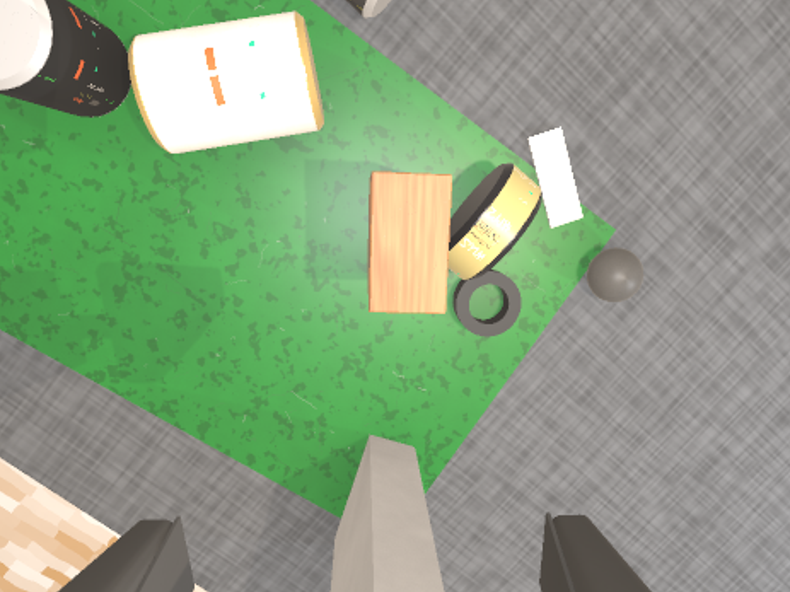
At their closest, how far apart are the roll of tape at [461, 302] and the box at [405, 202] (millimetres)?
29 millimetres.
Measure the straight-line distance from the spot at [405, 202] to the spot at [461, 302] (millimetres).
161 millimetres.
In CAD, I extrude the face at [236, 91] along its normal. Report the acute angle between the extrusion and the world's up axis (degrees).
17°.
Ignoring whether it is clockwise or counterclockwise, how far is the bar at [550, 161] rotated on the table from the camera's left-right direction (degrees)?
72°.
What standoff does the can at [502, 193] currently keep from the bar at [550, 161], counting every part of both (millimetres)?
24 millimetres.
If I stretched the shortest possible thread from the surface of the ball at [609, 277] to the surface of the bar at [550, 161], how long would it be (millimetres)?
31 millimetres.
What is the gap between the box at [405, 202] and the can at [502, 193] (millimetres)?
4 millimetres.
